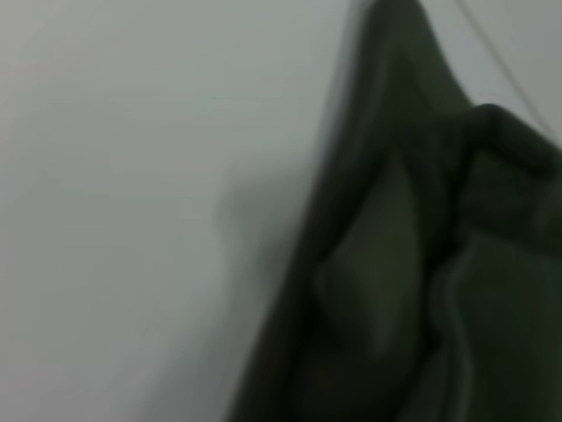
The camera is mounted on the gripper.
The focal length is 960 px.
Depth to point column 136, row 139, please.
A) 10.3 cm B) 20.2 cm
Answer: B)
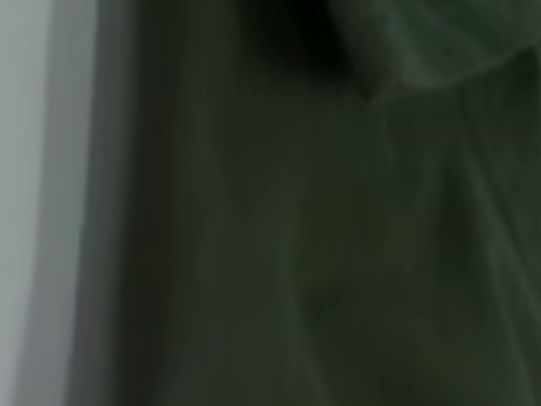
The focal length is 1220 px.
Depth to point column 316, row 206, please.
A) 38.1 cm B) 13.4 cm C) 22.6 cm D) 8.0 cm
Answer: C)
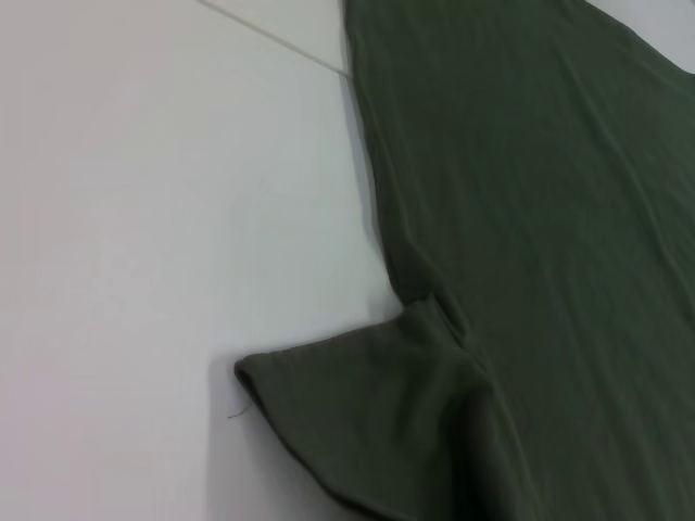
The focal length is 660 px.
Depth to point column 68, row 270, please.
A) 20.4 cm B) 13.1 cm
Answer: A)
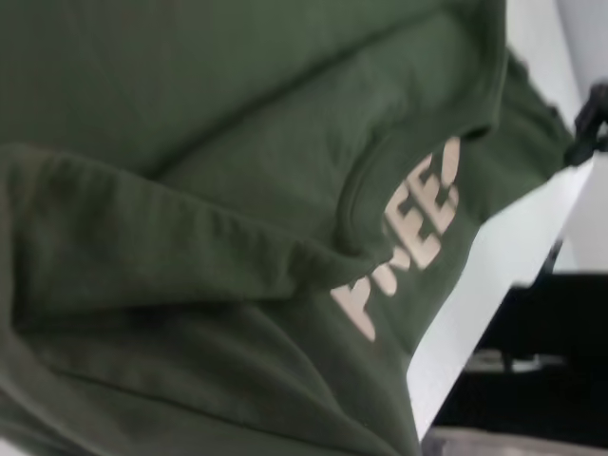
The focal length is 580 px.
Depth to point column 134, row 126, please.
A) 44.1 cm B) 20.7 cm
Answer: B)
